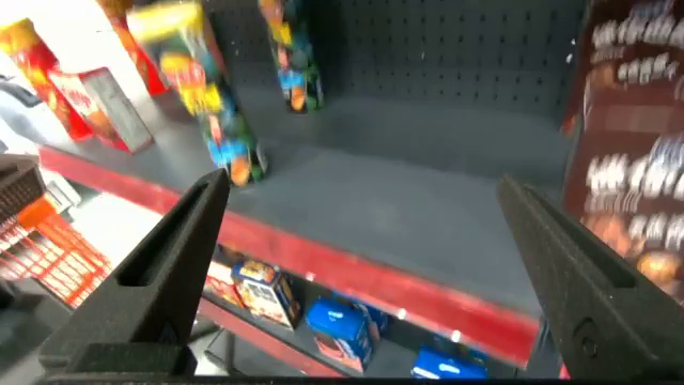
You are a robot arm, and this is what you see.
[INFO] the shelf at x=406, y=203 z distance from camera: 38 cm.
[INFO] the surface at x=72, y=359 observed depth: 6 cm.
[INFO] distance from camera to the surface at x=499, y=131: 45 cm.
[INFO] measured depth of the surface at x=666, y=25: 31 cm.
